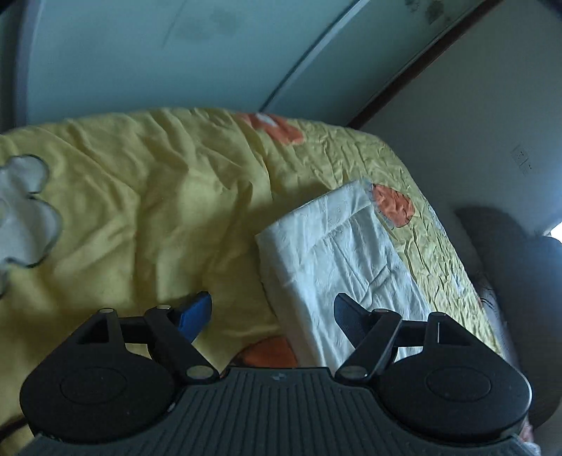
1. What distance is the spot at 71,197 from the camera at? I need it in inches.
The distance from the camera to the spot at 71,197 is 4.8 in.
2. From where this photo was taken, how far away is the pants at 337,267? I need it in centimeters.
The camera sees the pants at 337,267 at a depth of 22.8 cm.
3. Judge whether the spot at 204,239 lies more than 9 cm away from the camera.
yes
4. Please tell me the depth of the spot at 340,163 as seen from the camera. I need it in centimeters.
In camera coordinates, the spot at 340,163 has a depth of 36.2 cm.
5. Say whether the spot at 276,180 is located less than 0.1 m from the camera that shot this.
no
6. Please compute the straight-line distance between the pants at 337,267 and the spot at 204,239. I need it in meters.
In the real scene, the pants at 337,267 and the spot at 204,239 are separated by 0.120 m, point to point.
